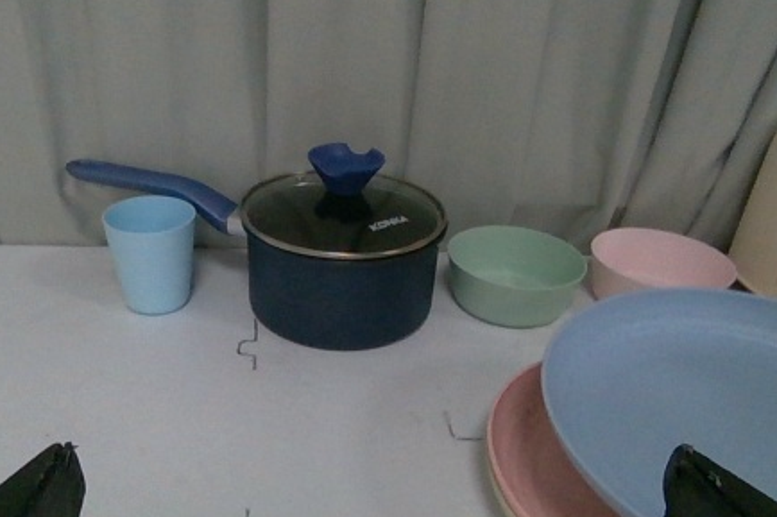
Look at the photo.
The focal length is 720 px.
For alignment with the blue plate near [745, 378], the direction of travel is right.
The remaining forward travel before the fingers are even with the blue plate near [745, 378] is 11 inches.
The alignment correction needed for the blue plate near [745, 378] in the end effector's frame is 11 inches to the right and 8 inches down.
